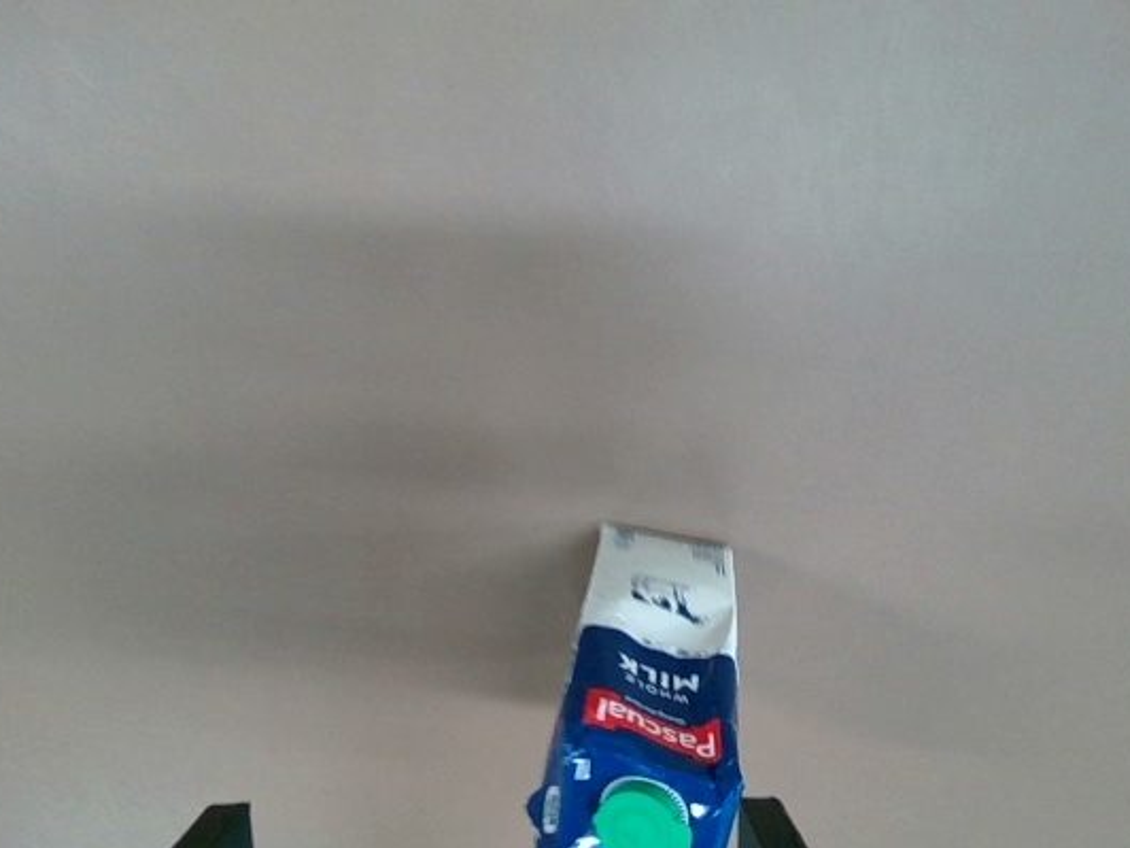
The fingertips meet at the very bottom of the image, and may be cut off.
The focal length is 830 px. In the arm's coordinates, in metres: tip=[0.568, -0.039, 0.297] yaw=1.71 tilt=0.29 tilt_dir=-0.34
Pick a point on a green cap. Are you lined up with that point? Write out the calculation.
Green cap: at (642, 817)
Where the gripper would land: (601, 421)
Error right in the picture ≈ 0.030 m
Error up in the picture ≈ -0.089 m
Picture right, in the arm's axes = (cos(yaw), sin(yaw)) = (cos(1.71), sin(1.71)) = (-0.139, 0.990)
Picture up, in the arm's axes = (-sin(yaw), cos(yaw)) = (-0.990, -0.139)
Move = error right × picture right + error up × picture up = 0.030 × (-0.139, 0.990) + (-0.089) × (-0.990, -0.139) = (0.084, 0.042) m
New position = tip + move = (0.568, -0.039) + (0.084, 0.042) = (0.652, 0.003) m
Length of the move = √(0.084² + 0.042²) = 0.094 m
Lined up (within 0.02 m)? 0.094 ≥ 0.02, so no
